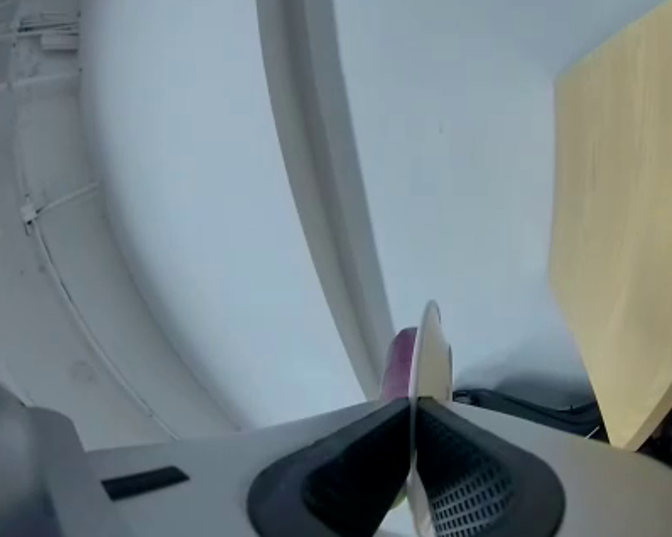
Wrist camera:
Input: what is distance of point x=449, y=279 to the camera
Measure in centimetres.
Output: 86.2 cm
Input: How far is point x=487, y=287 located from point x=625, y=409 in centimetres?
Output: 65.0 cm
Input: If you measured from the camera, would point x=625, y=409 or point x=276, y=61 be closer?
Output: point x=625, y=409
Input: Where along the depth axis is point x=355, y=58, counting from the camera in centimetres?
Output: 67.7 cm
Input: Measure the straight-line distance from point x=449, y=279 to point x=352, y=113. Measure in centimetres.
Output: 66.7 cm
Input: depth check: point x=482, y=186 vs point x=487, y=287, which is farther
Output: point x=487, y=287
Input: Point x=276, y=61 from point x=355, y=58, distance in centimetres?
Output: 24.3 cm
